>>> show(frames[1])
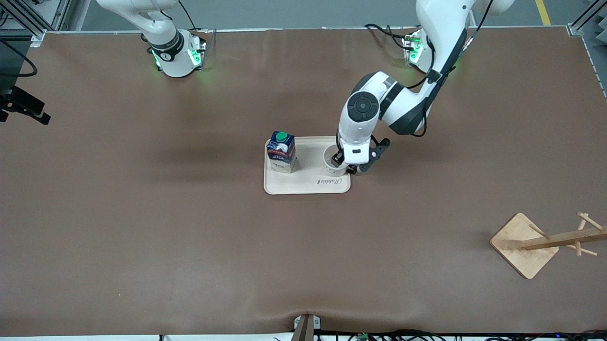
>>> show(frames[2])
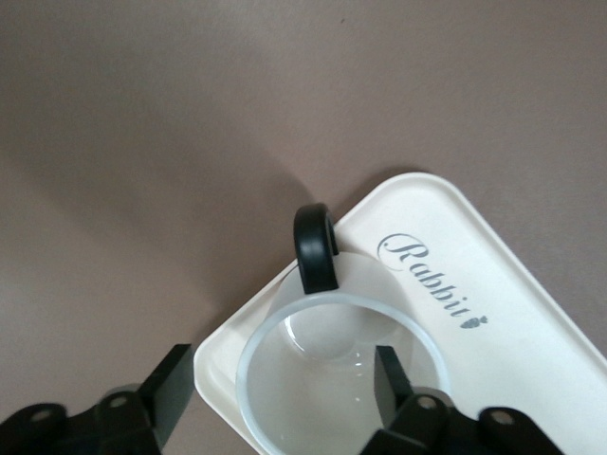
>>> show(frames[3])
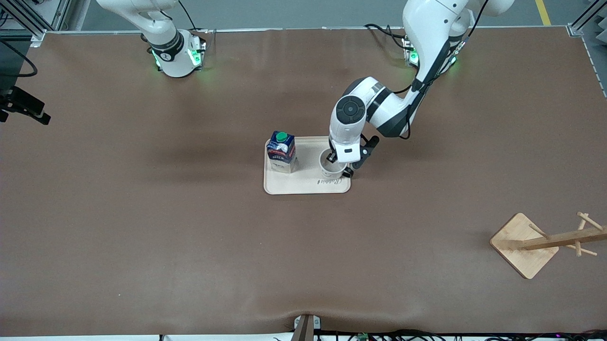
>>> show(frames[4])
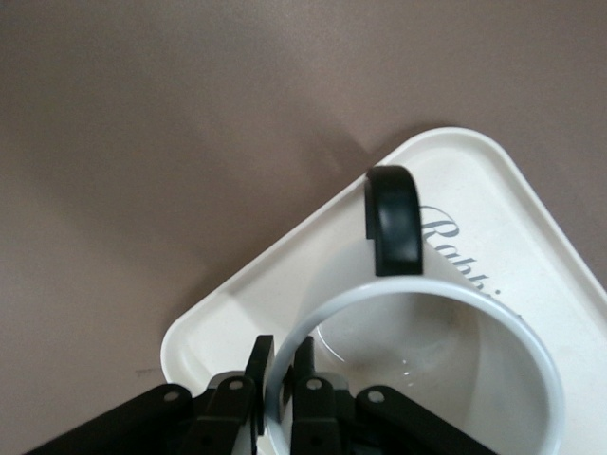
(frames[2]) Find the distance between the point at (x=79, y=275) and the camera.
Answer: around 10.3 inches
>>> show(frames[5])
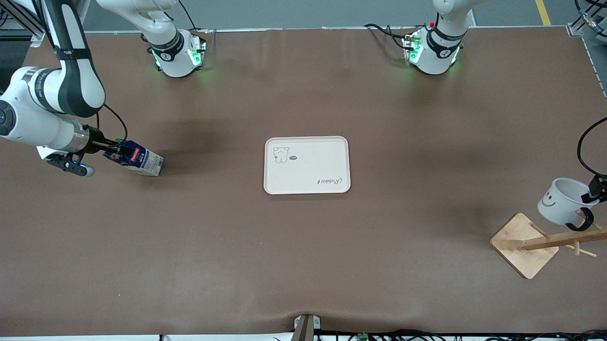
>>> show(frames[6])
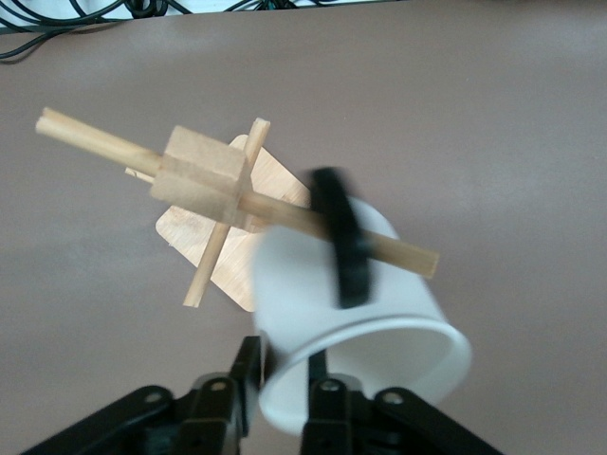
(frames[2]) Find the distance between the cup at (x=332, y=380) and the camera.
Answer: around 9.6 inches
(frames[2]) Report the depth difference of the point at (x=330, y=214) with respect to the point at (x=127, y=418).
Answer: around 5.2 inches
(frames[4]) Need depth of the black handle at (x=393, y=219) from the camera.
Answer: around 4.5 inches
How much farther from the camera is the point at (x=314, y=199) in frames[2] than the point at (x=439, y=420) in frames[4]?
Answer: 5.3 inches
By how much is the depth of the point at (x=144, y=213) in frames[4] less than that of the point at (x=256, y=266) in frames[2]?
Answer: 1.6 inches
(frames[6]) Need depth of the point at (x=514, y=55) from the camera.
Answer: around 19.7 inches
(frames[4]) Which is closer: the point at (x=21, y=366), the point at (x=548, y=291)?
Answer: the point at (x=548, y=291)
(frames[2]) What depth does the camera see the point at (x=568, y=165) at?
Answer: around 8.5 inches
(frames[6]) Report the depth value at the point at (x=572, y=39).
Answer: around 20.1 inches
